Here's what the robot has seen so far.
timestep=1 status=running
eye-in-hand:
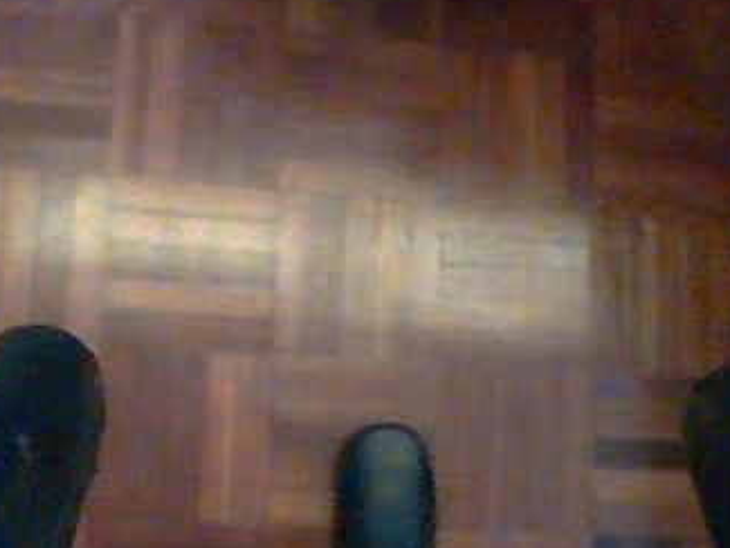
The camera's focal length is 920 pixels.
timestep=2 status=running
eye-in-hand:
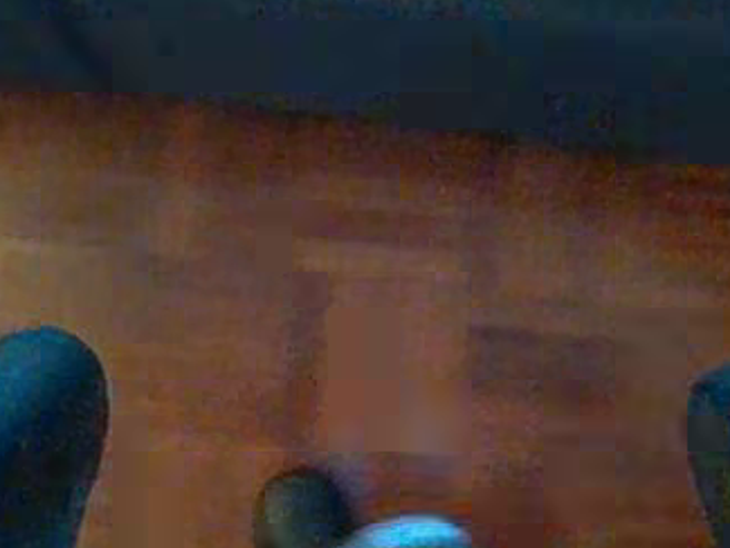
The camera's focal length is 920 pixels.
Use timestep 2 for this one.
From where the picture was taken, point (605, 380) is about 67.3 cm away.
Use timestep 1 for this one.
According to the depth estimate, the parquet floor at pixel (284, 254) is 67.5 cm from the camera.
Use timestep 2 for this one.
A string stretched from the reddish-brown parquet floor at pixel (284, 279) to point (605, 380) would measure 24.7 cm.
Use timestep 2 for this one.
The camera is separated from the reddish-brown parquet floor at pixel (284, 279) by 66.0 cm.
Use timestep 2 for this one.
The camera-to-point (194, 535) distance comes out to 63.3 cm.
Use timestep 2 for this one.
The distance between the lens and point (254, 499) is 64.0 cm.
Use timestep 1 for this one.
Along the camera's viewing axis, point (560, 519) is 67.4 cm out.
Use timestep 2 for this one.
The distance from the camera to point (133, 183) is 65.5 cm.
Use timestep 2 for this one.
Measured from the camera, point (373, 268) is 66.9 cm away.
